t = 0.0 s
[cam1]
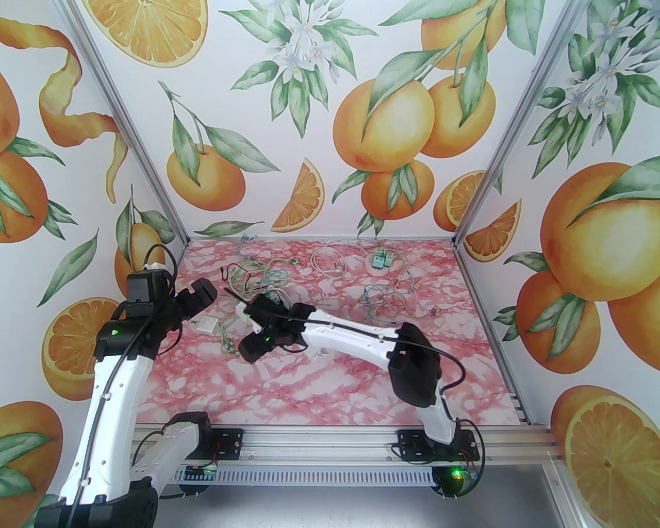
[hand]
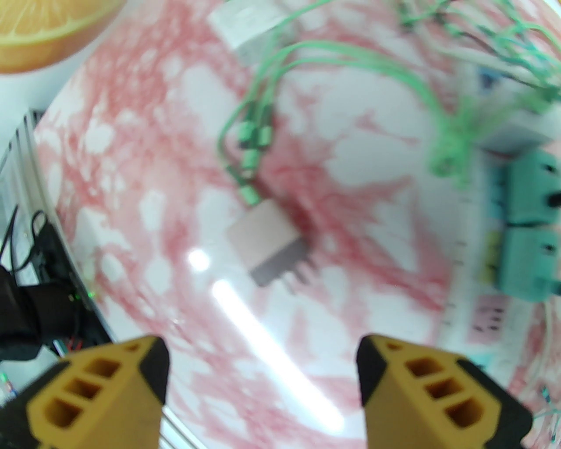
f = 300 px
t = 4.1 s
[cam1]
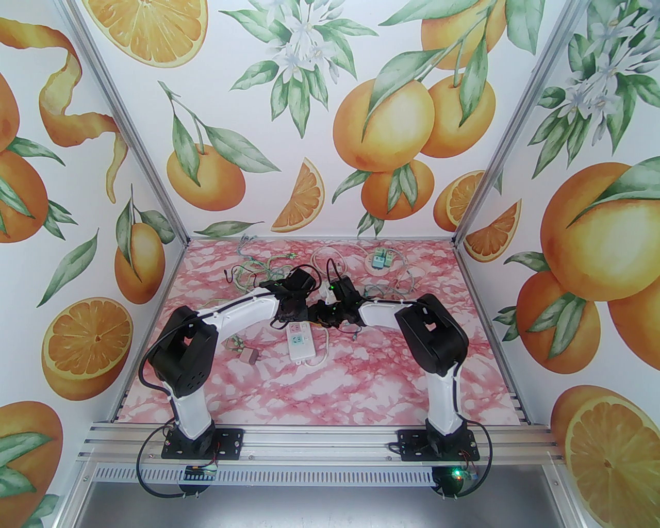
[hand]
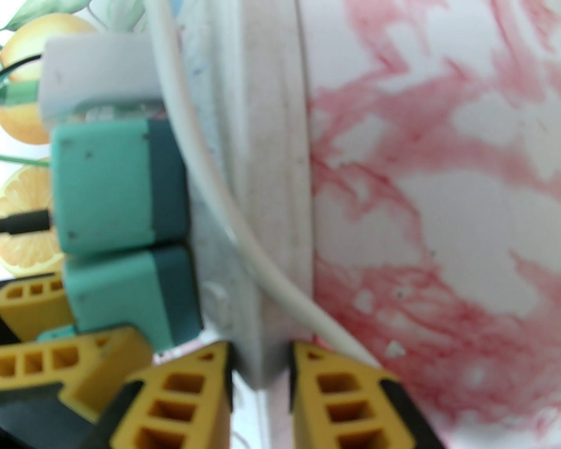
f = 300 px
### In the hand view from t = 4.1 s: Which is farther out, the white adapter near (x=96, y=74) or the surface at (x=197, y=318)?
surface at (x=197, y=318)

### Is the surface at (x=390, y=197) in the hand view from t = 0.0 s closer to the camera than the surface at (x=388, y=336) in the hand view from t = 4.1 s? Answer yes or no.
No.

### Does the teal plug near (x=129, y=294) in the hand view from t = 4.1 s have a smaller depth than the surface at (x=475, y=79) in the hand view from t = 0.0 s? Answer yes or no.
Yes.

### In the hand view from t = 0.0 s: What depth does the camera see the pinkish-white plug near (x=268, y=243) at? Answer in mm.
182

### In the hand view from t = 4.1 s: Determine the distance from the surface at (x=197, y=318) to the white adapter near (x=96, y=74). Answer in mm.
92

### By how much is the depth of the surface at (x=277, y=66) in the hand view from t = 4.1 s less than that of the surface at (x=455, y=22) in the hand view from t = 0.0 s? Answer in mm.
101

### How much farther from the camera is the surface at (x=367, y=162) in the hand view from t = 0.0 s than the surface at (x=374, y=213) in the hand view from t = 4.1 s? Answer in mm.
117

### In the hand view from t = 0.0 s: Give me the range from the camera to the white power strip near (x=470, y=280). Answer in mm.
143

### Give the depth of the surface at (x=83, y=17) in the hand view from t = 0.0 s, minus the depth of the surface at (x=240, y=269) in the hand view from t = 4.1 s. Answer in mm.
195

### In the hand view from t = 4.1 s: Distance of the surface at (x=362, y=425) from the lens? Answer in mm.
44

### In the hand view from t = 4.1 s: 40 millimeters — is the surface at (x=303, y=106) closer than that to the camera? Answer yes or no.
No.

